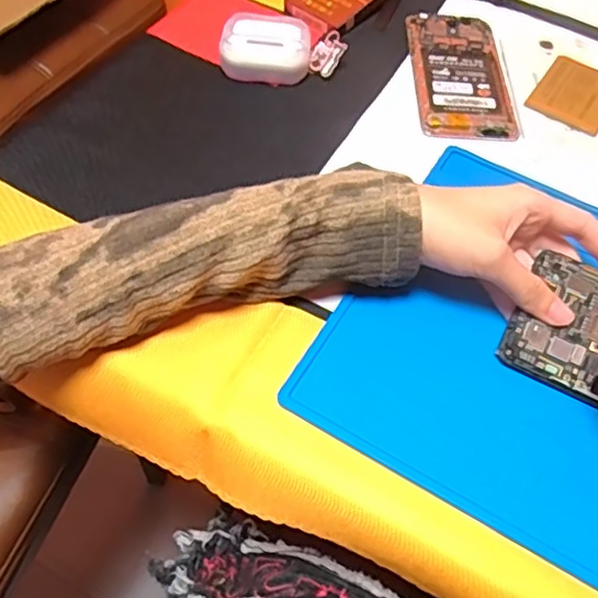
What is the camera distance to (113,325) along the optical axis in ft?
1.071

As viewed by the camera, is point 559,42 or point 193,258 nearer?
point 193,258

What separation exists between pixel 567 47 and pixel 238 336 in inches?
14.60

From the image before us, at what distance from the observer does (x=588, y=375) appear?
342mm

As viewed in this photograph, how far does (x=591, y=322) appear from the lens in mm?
351

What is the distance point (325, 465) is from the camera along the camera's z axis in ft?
1.065

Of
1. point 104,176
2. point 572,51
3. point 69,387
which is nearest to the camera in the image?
point 69,387

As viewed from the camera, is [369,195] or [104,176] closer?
[369,195]

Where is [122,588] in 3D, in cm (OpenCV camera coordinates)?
(-27.4, 44.9, 103.1)

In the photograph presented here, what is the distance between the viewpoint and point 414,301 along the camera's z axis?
37.3cm

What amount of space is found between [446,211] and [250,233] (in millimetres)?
99

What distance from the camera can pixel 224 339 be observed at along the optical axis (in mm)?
356

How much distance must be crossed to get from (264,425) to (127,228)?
11.9 centimetres

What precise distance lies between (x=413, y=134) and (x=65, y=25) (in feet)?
2.479

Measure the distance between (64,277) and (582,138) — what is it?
36.0cm

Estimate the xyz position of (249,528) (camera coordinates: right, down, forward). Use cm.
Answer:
(-3.3, 15.6, 44.9)

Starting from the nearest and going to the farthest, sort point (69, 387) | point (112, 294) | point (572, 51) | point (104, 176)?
1. point (112, 294)
2. point (69, 387)
3. point (104, 176)
4. point (572, 51)

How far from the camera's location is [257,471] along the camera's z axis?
329mm

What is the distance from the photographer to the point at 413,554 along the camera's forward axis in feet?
1.009

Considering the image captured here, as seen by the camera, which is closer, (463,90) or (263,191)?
(263,191)

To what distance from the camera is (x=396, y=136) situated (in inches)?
17.91

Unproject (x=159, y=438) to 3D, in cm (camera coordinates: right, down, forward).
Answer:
(-7.3, 7.3, 34.6)

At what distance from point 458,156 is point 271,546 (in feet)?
0.948
